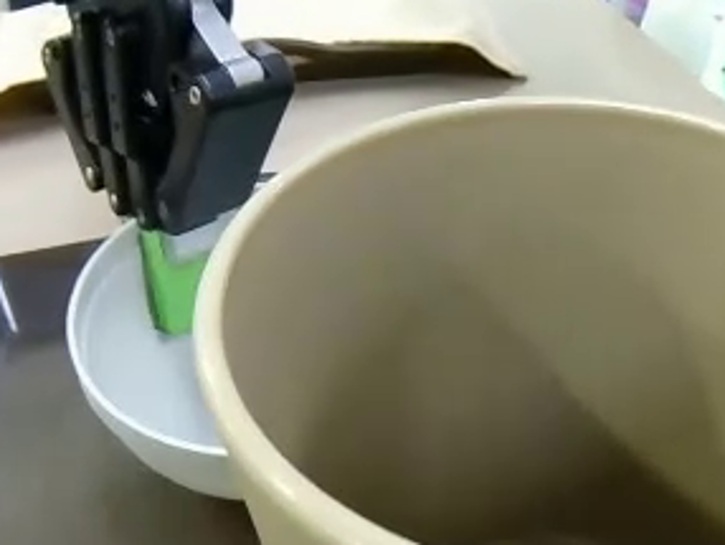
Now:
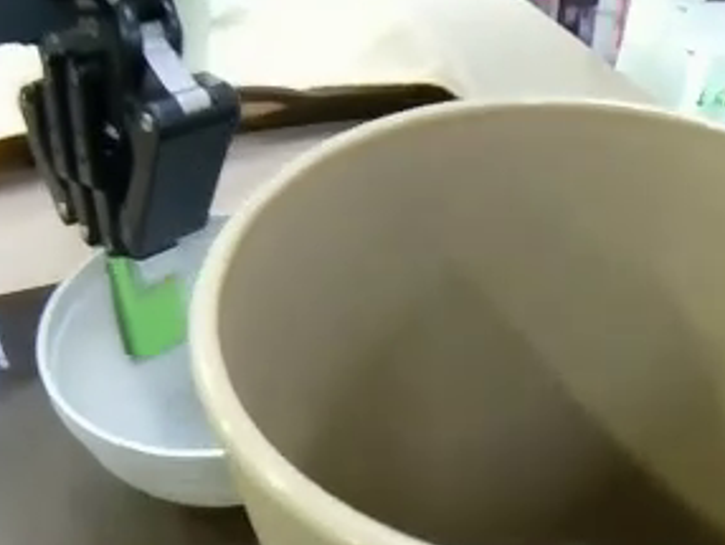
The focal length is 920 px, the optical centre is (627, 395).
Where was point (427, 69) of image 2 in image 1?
[456, 28]
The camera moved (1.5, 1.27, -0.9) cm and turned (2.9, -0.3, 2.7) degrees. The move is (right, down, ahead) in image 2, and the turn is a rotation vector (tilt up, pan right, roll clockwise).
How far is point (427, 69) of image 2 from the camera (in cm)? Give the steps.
Same point in image 1: (456, 28)
Lens distortion: too large to triangulate
Depth ≈ 55.3 cm
